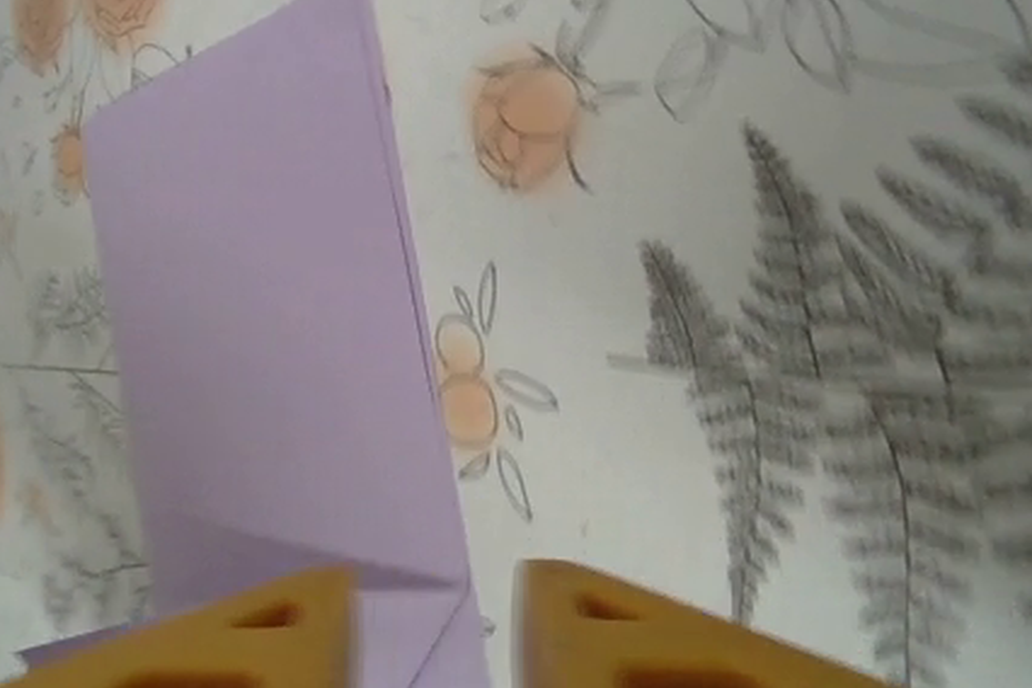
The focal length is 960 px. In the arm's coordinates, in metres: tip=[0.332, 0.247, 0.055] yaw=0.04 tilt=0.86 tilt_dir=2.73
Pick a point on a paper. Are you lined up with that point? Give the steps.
Paper: pixel (274, 316)
Going straight down, the gripper lands at: (666, 506)
Offset right in the image ≈ -0.081 m
Offset up in the image ≈ 0.015 m
Image right, in the arm's axes = (cos(yaw), sin(yaw)) = (cos(0.04), sin(0.04)) = (0.999, 0.040)
Image up, in the arm's axes = (-sin(yaw), cos(yaw)) = (-0.040, 0.999)
Move = offset right × image right + offset up × image up = -0.081 × (0.999, 0.040) + 0.015 × (-0.040, 0.999) = (-0.082, 0.012) m
Target = tip + move = (0.332, 0.247) + (-0.082, 0.012) = (0.250, 0.259) m
Length of the move = √((-0.082)² + 0.012²) = 0.083 m
Lined up (within 0.02 m)? 0.083 ≥ 0.02, so no
